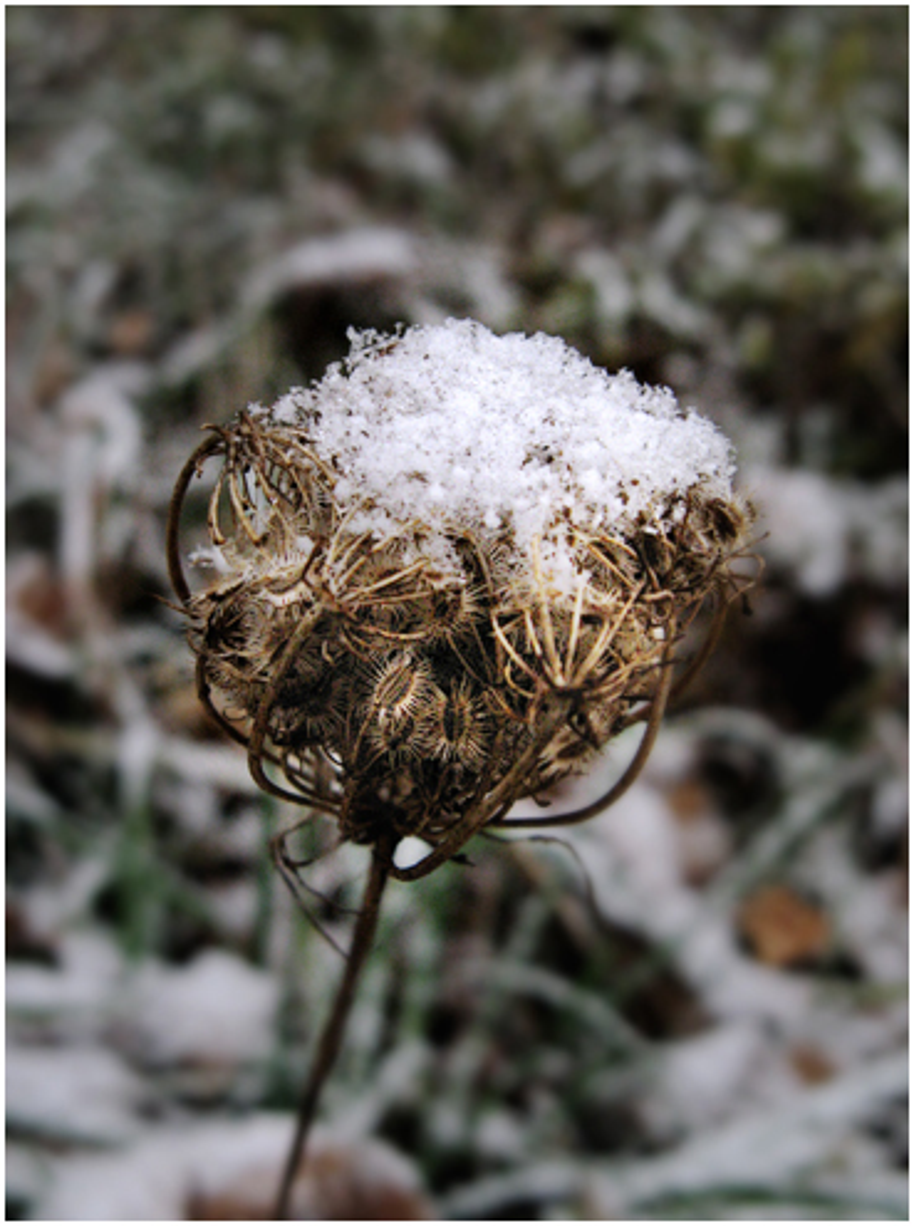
Looking through the camera, the brown stem seen at (338, 1021) is about 8.9 cm away.
